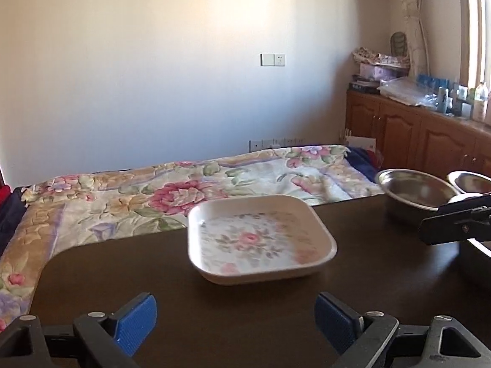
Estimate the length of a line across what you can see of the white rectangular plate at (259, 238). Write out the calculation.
True size ≈ 14.7 cm
Edges: (188, 245), (328, 231)
Size in the image = sqrt((328 - 188)^2 + (245 - 231)^2) = 141 px
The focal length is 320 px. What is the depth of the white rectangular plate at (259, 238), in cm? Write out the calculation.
Depth = focal length * true size / size in the image = 320 * 14.7 / 141 = 33.4 cm
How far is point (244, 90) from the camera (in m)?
1.87
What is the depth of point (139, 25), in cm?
149.4
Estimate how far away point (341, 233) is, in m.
0.35
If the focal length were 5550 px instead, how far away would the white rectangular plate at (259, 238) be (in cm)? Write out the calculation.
Depth = focal length * true size / size in the image = 5550 * 14.7 / 141 = 578.6 cm
